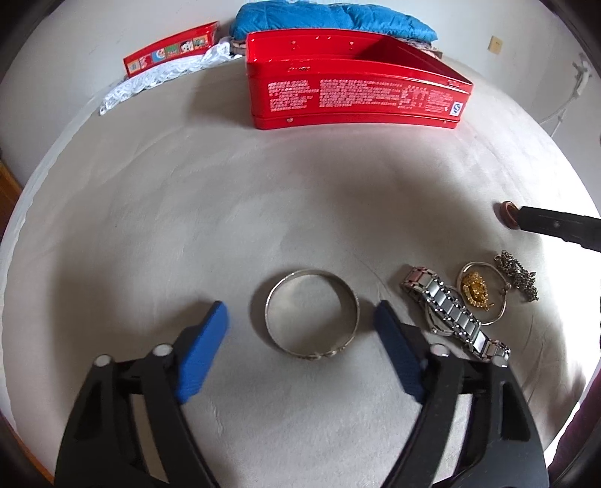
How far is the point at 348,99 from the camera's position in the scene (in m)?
0.178

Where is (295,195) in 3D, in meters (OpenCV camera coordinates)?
(-0.004, -0.035, 0.154)

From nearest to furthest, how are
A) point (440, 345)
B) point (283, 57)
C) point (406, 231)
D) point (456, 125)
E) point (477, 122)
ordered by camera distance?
1. point (440, 345)
2. point (406, 231)
3. point (456, 125)
4. point (477, 122)
5. point (283, 57)

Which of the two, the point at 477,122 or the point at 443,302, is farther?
the point at 477,122

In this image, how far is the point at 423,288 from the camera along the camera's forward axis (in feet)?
0.372

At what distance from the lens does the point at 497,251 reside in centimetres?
13.3

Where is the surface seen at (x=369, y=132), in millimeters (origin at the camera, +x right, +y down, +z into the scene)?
(64, -109, 193)

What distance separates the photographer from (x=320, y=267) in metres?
0.130

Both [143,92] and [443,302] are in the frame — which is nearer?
[443,302]

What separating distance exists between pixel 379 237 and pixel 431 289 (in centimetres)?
4.5

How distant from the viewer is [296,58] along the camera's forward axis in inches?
11.71

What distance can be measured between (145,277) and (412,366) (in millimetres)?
155

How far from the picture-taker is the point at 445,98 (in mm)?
176

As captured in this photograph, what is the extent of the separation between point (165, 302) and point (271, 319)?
2.58 inches

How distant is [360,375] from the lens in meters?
0.101

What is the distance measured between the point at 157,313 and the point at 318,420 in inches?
4.22

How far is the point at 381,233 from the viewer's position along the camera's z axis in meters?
0.140

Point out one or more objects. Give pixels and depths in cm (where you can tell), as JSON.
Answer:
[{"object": "open red tin", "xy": [357, 98], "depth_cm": 17.7}, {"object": "silver bangle", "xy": [312, 312]}, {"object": "silver chain", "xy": [518, 274]}, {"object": "metal link watch band", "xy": [453, 312]}, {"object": "hoop", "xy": [476, 291]}, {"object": "red lid", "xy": [173, 48]}]
